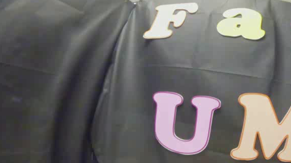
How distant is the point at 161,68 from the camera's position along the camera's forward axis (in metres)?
0.816

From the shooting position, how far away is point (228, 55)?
663 mm

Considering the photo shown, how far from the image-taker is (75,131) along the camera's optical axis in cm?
80.5

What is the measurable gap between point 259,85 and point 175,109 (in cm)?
38.4

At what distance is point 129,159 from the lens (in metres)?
0.781

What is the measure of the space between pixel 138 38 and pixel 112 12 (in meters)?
0.314

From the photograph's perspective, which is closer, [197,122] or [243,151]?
[243,151]

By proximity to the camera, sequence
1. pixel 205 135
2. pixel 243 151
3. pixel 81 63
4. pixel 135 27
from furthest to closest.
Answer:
pixel 135 27 → pixel 81 63 → pixel 205 135 → pixel 243 151

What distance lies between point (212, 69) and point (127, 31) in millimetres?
600

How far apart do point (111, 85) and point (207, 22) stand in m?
0.620

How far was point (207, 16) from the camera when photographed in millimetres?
786

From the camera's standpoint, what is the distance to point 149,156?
2.391 feet

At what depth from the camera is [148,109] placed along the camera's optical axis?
0.794m

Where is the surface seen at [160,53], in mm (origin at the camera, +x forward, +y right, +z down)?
(848, 69, -168)

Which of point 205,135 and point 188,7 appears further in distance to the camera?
point 188,7

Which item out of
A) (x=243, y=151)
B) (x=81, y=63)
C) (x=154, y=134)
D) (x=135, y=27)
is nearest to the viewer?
(x=243, y=151)

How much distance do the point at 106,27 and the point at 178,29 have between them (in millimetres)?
443

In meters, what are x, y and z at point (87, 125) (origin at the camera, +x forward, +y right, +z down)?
(0.875, -0.339, 0.261)

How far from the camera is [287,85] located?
1.603 feet

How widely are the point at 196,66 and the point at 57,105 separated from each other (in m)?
0.698

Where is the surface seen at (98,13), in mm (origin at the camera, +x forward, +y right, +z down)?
(928, -328, -499)

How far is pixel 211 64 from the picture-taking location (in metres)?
0.690
